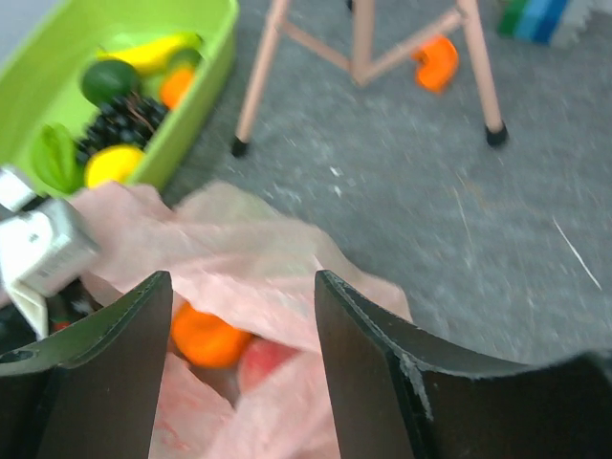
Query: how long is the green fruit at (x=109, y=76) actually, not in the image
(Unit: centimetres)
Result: 7.5
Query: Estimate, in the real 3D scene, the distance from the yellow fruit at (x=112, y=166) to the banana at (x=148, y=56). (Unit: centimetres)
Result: 20.8
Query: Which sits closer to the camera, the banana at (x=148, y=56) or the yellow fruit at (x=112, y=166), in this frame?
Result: yellow fruit
